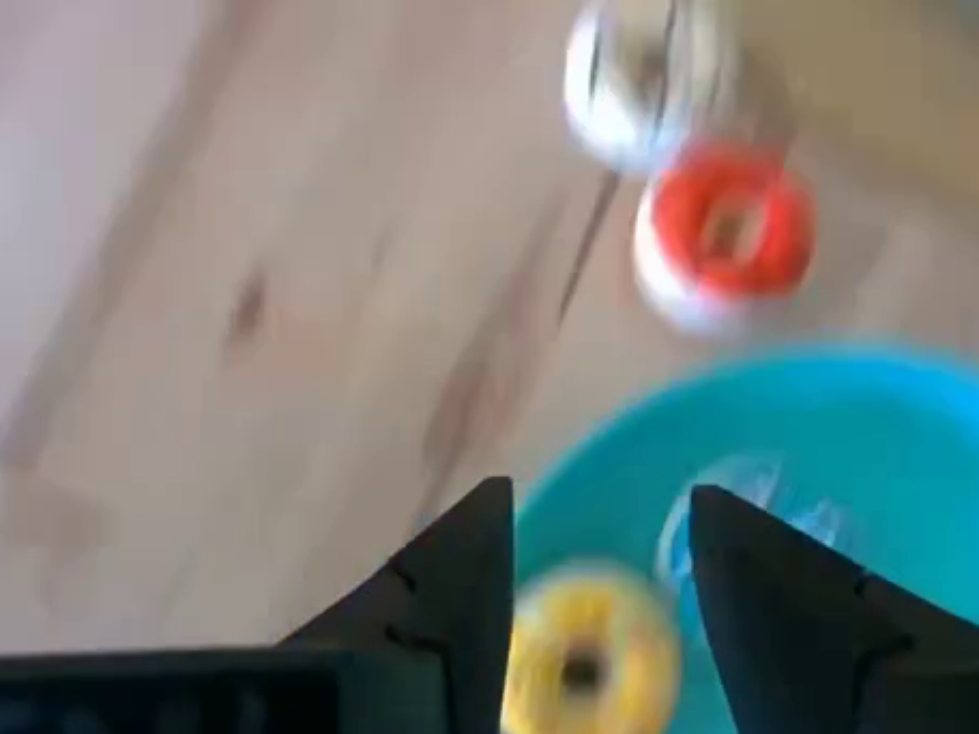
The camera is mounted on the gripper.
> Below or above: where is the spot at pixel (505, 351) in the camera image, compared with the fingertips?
Above
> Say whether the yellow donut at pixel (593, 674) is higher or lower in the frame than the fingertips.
Lower
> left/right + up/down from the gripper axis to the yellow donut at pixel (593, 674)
Right by 0.1 centimetres, then down by 7.8 centimetres
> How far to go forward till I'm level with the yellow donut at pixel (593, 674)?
Roughly 5.1 centimetres
